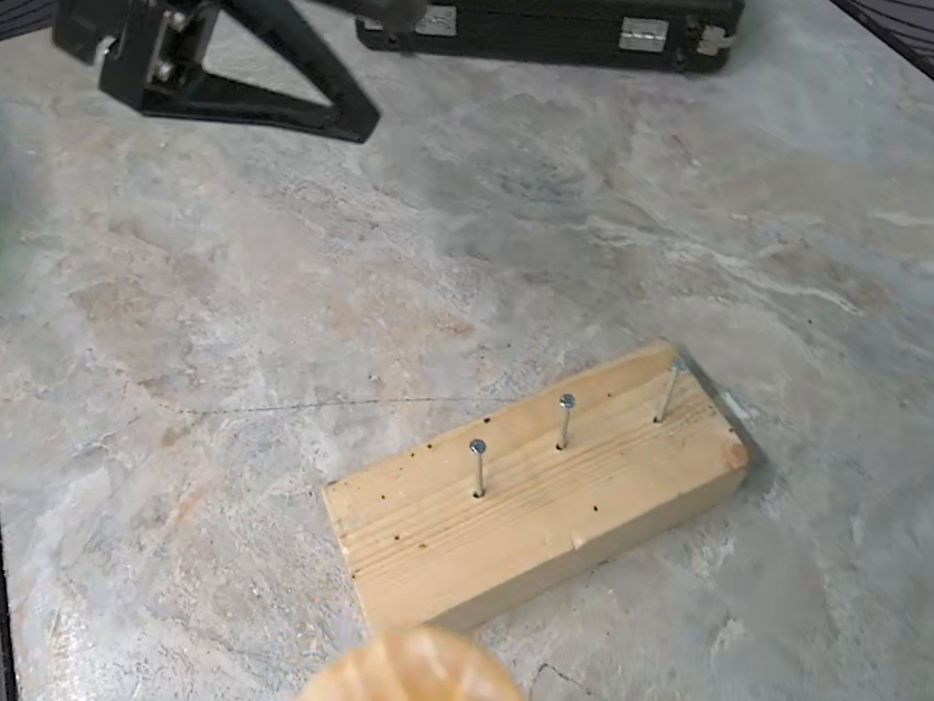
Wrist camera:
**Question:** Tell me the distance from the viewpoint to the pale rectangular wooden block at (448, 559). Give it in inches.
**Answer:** In this image, the depth of the pale rectangular wooden block at (448, 559) is roughly 14 in.

